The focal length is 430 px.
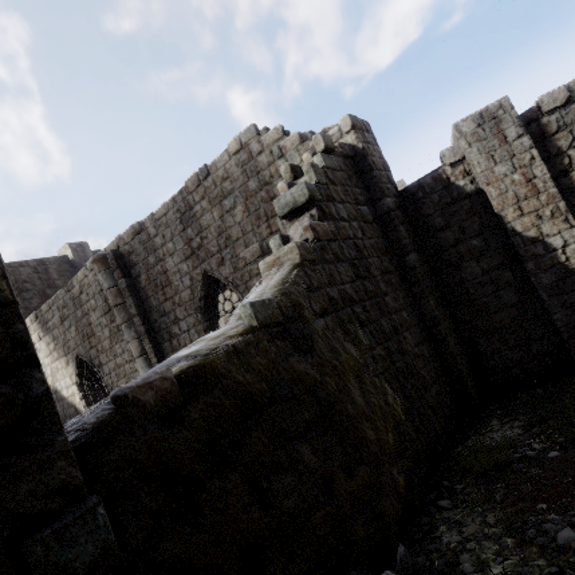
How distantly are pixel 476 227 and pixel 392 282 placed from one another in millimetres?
2971

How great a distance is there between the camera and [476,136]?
990 centimetres

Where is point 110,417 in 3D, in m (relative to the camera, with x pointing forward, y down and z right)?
(3.44, 1.03, -1.40)

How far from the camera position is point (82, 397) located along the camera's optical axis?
18591mm

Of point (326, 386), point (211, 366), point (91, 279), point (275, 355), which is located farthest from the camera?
point (91, 279)

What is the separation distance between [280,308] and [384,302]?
3365 mm

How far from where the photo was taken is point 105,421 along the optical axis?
339 cm

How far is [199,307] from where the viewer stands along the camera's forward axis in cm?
1403

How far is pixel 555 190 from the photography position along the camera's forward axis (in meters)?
9.36

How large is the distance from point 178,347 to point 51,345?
25.8 ft

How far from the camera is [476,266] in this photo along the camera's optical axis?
10.4 metres

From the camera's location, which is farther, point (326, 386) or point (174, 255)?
point (174, 255)

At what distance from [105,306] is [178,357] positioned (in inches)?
533

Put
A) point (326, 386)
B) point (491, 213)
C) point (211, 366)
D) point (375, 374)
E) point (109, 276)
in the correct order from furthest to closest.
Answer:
point (109, 276), point (491, 213), point (375, 374), point (326, 386), point (211, 366)

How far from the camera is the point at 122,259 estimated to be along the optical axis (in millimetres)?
15733

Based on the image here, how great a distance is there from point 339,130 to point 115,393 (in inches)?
342

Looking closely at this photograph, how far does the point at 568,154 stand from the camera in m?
9.58

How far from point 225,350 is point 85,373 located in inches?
642

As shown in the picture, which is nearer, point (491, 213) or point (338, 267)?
point (338, 267)

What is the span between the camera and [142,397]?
12.0ft

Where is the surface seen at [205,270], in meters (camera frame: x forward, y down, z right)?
(13.66, -0.53, -2.56)

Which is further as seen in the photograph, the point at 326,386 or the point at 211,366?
the point at 326,386

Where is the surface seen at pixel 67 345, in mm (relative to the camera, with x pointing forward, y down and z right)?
(18509, 2457, -9232)
